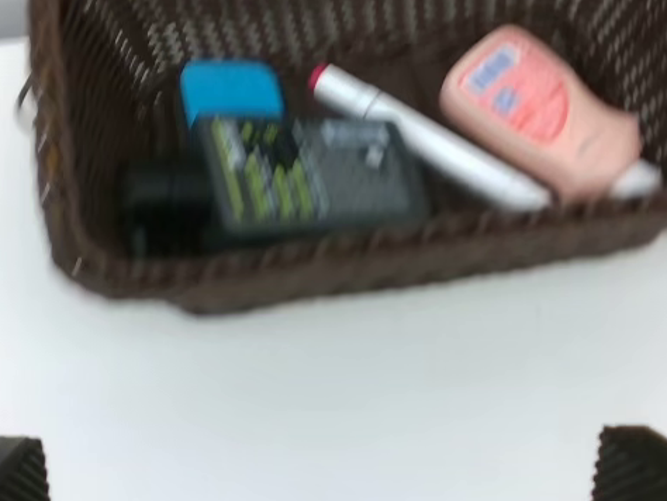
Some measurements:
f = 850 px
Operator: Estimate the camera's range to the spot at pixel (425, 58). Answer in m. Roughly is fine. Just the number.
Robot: 0.47
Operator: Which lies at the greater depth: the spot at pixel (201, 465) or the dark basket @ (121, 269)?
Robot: spot at pixel (201, 465)
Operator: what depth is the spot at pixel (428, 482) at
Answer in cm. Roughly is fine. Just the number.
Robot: 39
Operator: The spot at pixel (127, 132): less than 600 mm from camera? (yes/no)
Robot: yes
